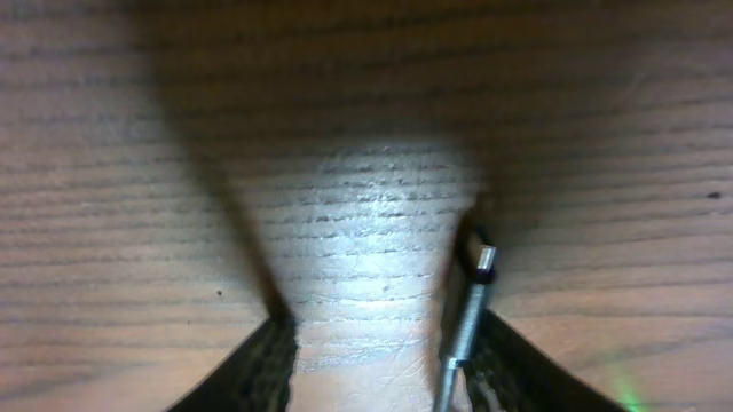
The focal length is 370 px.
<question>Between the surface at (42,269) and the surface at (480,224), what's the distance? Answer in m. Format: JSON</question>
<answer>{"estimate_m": 0.092}</answer>
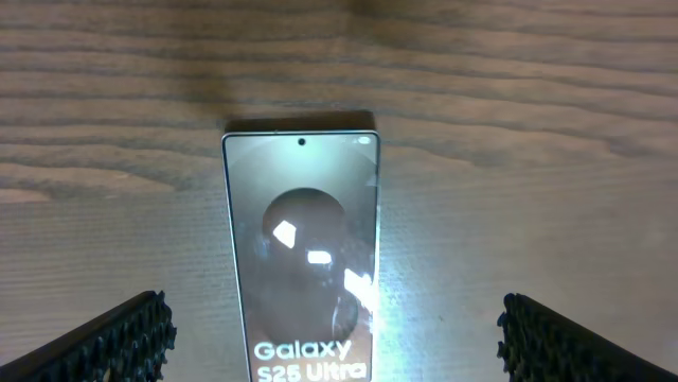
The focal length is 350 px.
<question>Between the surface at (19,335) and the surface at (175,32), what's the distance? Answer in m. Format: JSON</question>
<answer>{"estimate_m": 0.188}</answer>
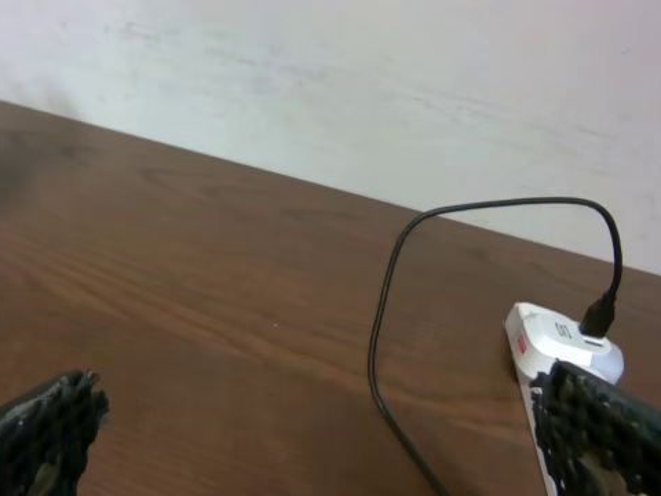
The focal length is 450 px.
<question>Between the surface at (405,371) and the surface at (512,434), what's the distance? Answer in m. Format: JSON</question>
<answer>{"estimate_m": 0.083}</answer>
